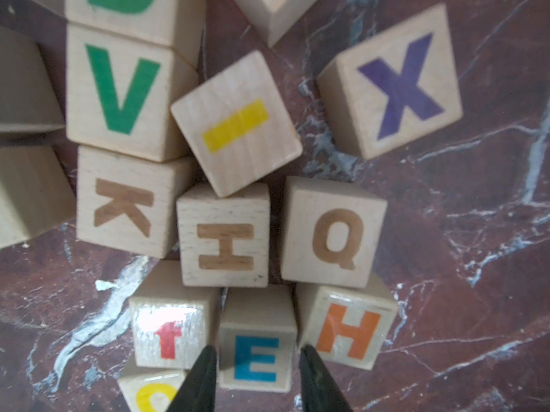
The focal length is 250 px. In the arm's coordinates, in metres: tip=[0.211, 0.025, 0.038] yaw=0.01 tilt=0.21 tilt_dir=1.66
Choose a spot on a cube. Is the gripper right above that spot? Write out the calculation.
Cube: pixel (387, 84)
Spot straight below the gripper: (258, 358)
Gap right in the image ≈ 0.035 m
Gap up in the image ≈ 0.089 m
Image right, in the arm's axes = (cos(yaw), sin(yaw)) = (cos(0.01), sin(0.01)) = (1.000, 0.010)
Image up, in the arm's axes = (-sin(yaw), cos(yaw)) = (-0.010, 1.000)
Move = gap right × image right + gap up × image up = 0.035 × (1.000, 0.010) + 0.089 × (-0.010, 1.000) = (0.034, 0.089) m
Target = tip + move = (0.211, 0.025) + (0.034, 0.089) = (0.245, 0.114) m
Distance to move = √(0.034² + 0.089²) = 0.095 m
Lined up (within 0.02 m)? 0.095 ≥ 0.02, so no
